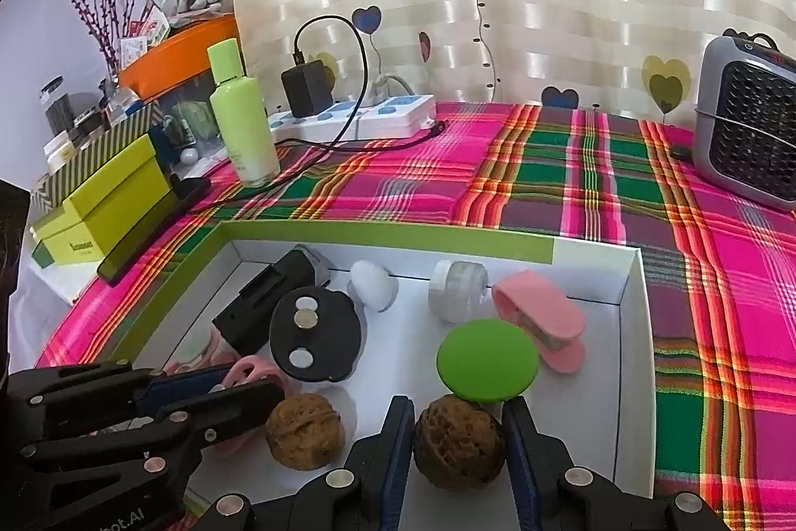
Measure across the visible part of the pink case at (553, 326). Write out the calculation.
True span ≈ 4.6 cm
Endpoints: (505, 278), (584, 357)
Span in pixels = √((584 - 505)² + (357 - 278)²) = 112 px
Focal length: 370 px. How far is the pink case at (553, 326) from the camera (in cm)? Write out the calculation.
Distance = focal length × true span / span in pixels = 370 × 4.6 / 112 = 15.2 cm
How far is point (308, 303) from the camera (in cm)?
15.6
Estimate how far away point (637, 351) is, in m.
0.122
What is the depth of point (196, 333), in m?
0.184
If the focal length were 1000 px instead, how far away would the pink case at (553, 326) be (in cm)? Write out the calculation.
Distance = focal length × true span / span in pixels = 1000 × 4.6 / 112 = 41.1 cm
